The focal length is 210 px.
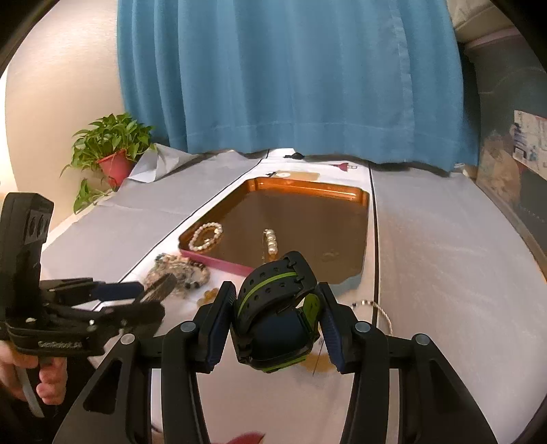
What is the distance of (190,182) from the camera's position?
1.789ft

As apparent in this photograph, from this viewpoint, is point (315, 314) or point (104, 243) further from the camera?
point (104, 243)

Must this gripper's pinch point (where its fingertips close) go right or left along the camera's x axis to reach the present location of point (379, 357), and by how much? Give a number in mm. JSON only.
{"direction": "right", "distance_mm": 35}

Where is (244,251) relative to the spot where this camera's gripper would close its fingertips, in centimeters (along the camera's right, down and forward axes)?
(-4.0, -0.9, 14.6)

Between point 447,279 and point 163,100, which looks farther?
point 163,100

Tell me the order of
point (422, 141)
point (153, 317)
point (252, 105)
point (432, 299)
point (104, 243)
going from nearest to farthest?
1. point (153, 317)
2. point (432, 299)
3. point (104, 243)
4. point (422, 141)
5. point (252, 105)

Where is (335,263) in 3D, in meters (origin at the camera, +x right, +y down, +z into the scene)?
(0.073, 0.039, 0.240)

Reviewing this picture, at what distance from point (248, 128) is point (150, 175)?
377 mm

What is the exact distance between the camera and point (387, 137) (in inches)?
16.38

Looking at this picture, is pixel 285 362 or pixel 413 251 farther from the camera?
pixel 413 251

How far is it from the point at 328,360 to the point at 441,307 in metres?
0.134

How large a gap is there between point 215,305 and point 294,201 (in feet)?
1.019

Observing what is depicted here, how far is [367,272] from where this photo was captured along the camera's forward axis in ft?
0.720

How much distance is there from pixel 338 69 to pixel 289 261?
53.8cm

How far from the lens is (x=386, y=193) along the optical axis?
1.234 feet

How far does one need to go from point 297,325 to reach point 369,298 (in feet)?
0.384

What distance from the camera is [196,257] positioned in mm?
254

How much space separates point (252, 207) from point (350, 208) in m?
0.175

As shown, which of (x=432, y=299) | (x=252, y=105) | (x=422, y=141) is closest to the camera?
(x=432, y=299)

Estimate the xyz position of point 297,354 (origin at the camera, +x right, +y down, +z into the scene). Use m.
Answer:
(0.013, 0.069, 0.103)

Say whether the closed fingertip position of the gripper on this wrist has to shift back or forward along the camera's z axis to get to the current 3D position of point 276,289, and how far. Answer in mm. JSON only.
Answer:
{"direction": "back", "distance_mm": 45}

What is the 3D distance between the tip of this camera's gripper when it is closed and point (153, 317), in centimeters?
10.1

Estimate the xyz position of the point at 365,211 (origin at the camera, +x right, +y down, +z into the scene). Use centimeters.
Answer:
(15.5, -3.3, 33.5)

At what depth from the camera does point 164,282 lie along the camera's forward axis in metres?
0.166

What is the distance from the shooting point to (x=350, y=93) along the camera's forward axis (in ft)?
1.373

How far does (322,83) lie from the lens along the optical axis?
0.427m

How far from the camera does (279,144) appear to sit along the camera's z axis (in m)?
0.642
